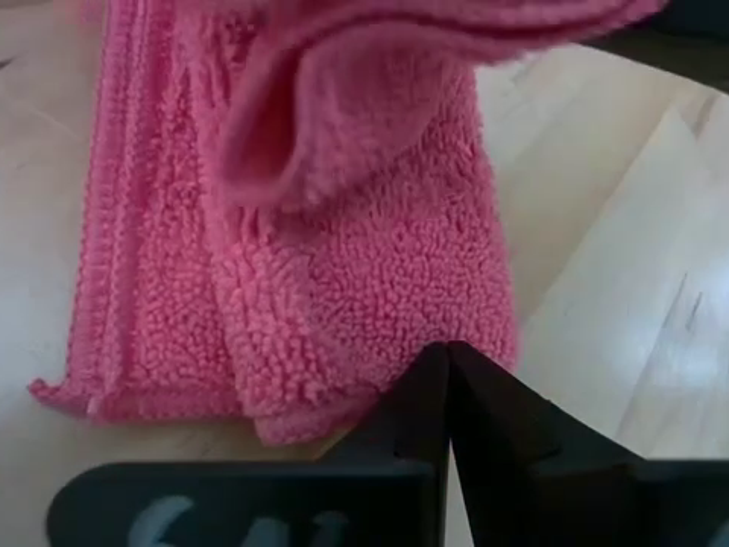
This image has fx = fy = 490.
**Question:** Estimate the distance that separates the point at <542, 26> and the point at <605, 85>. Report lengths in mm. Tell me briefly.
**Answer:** Measured in 3D, the distance from the point at <542, 26> to the point at <605, 85> is 141 millimetres.

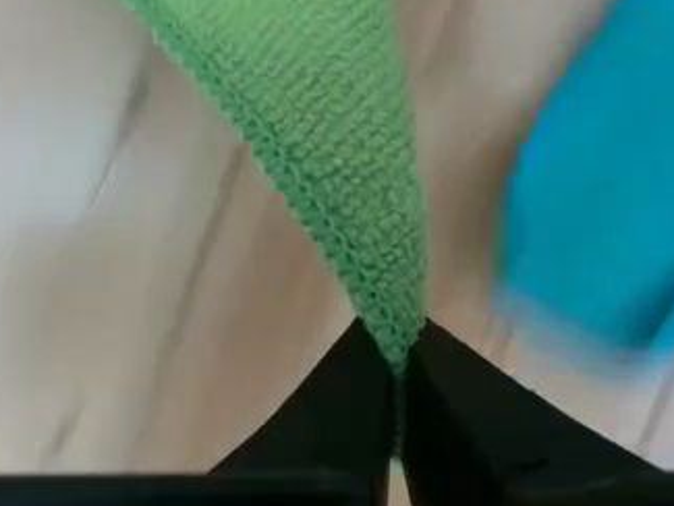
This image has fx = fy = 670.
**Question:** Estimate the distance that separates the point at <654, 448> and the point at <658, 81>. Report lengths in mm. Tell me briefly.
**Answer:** Measured in 3D, the distance from the point at <654, 448> to the point at <658, 81> is 94 millimetres.

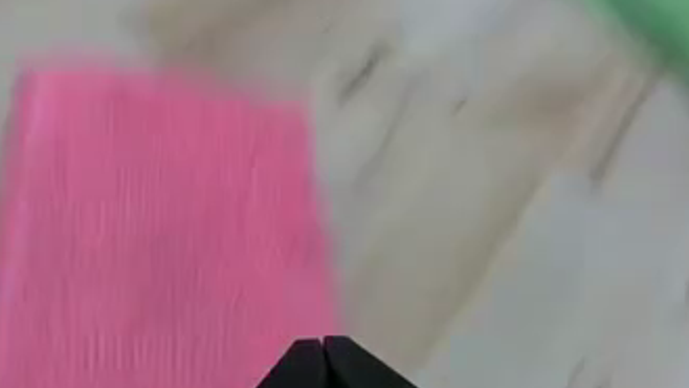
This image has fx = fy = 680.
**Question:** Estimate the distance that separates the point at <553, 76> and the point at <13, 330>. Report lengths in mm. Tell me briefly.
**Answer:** Measured in 3D, the distance from the point at <553, 76> to the point at <13, 330> is 249 millimetres.

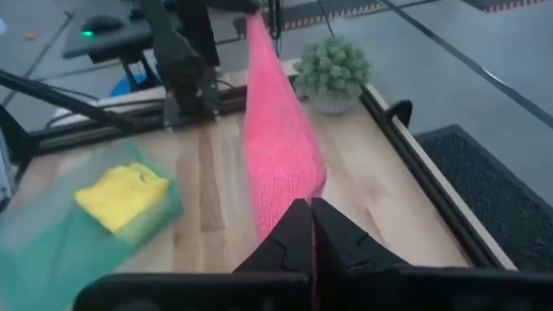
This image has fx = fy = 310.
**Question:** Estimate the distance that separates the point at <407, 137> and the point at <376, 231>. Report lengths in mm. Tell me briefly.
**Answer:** Measured in 3D, the distance from the point at <407, 137> to the point at <376, 231> is 200 millimetres.

